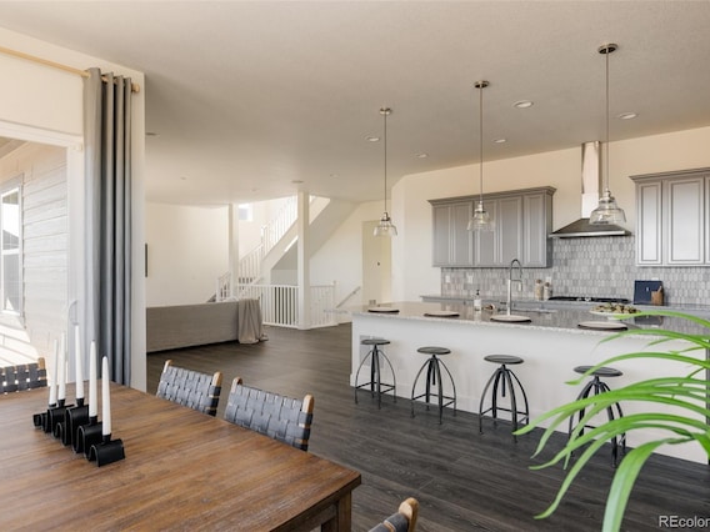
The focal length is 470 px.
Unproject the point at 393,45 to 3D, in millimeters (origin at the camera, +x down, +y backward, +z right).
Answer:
(-1587, -3378, 272)

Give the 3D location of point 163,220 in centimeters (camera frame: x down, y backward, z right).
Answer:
(-118, -1195, -497)

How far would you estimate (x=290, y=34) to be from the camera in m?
3.20

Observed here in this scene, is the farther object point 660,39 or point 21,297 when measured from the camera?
point 21,297

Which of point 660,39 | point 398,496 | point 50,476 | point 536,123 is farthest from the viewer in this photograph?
point 536,123

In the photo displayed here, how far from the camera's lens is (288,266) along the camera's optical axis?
11865mm

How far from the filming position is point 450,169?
7.46 meters

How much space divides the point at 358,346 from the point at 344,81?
9.06 feet

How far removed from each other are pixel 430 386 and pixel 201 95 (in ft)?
11.7

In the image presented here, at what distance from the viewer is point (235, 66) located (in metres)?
3.70

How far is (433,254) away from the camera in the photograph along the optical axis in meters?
7.38

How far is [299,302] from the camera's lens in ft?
32.4

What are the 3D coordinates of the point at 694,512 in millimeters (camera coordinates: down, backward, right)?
(1366, -2650, 1874)

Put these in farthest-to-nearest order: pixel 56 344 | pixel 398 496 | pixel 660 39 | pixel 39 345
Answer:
pixel 39 345 → pixel 660 39 → pixel 398 496 → pixel 56 344

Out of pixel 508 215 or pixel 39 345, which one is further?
pixel 508 215

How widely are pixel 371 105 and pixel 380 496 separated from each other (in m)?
3.45

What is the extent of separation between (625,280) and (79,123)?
607 centimetres

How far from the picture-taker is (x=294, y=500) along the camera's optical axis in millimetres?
1233

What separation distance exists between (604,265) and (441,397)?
3.33m

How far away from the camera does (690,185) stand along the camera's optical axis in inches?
204

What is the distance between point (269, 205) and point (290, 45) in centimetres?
1076

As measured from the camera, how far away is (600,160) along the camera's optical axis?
5.94 meters

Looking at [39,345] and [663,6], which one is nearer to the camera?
[663,6]
